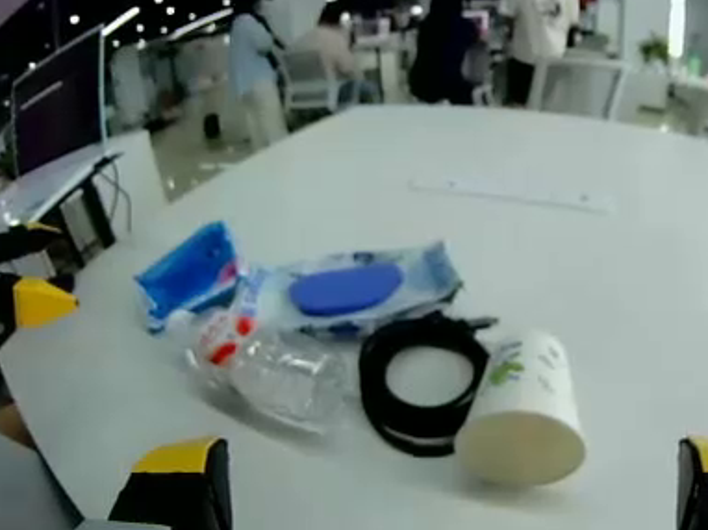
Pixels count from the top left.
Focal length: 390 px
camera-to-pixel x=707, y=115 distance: 207.1 centimetres
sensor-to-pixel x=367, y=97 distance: 321.7 centimetres
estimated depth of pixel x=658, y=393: 21.0 centimetres
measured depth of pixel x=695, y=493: 5.5 centimetres
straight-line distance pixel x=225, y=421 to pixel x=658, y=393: 32.6 centimetres
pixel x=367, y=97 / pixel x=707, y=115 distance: 294.6 centimetres
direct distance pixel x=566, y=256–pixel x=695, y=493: 35.5 centimetres
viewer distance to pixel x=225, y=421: 27.6 centimetres
